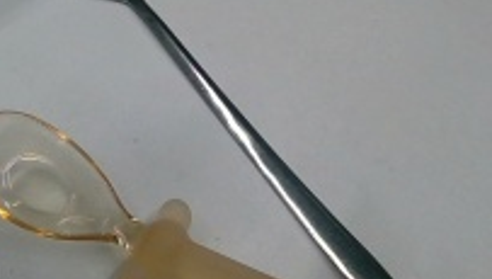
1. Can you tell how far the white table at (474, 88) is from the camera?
Looks like 207 mm.
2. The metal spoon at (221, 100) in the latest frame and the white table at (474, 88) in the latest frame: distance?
My estimate is 100 mm.
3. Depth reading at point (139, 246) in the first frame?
Estimated at 125 mm.
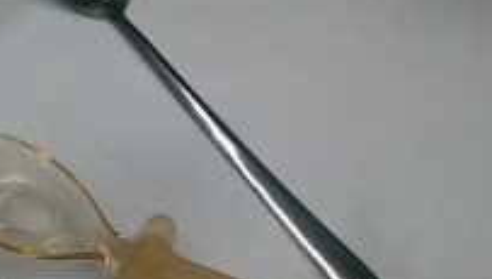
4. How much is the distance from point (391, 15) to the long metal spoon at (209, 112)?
Approximately 102 mm.
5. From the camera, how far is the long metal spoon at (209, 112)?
The long metal spoon at (209, 112) sits about 173 mm away.
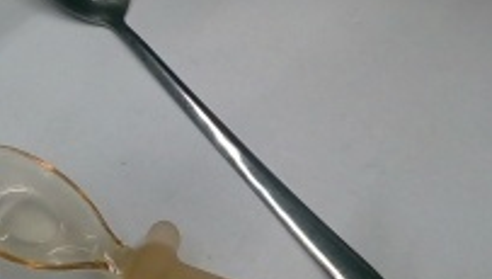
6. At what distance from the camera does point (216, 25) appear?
Roughly 205 mm.
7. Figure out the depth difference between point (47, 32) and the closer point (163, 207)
By about 41 mm.
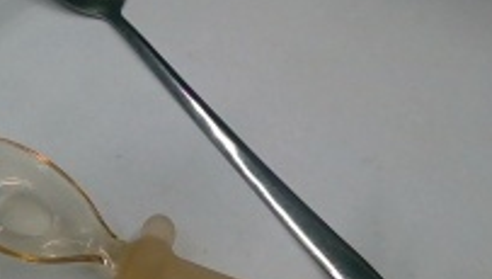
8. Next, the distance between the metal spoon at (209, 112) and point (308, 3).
Estimated: 77 mm.
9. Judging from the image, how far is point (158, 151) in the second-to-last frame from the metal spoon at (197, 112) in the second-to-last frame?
My estimate is 21 mm.
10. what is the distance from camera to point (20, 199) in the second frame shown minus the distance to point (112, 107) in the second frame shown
Approximately -28 mm.
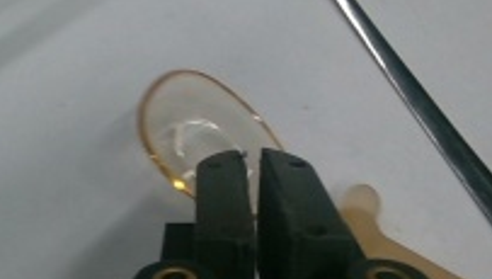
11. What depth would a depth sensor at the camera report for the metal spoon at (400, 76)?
It's roughly 157 mm from the lens.
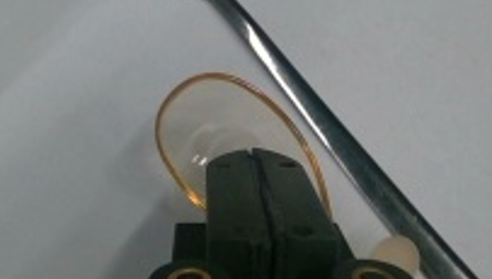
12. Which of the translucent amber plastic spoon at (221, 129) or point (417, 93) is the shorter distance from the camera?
It's the translucent amber plastic spoon at (221, 129).
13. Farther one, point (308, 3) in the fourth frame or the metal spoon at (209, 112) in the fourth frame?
Point (308, 3) in the fourth frame is further.
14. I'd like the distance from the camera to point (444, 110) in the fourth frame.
Roughly 192 mm from the viewpoint.
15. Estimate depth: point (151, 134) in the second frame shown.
Estimated at 164 mm.
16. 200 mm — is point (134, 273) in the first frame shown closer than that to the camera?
yes
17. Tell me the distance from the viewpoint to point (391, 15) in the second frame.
Depth: 230 mm.
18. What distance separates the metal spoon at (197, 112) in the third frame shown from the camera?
Maybe 173 mm.
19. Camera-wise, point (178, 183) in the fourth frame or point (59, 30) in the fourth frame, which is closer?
Point (178, 183) in the fourth frame.
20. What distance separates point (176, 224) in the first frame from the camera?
Close to 130 mm.
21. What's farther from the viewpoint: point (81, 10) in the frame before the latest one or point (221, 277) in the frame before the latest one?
The more distant is point (81, 10) in the frame before the latest one.
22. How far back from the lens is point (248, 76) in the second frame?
Depth: 189 mm.
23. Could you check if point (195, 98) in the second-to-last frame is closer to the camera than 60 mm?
no
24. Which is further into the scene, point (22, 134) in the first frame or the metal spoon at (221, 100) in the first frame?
The farther one is the metal spoon at (221, 100) in the first frame.
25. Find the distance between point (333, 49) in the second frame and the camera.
Looks like 207 mm.
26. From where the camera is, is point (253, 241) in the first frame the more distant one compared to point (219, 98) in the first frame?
no
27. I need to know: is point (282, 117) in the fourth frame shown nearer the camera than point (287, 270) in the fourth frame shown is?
no
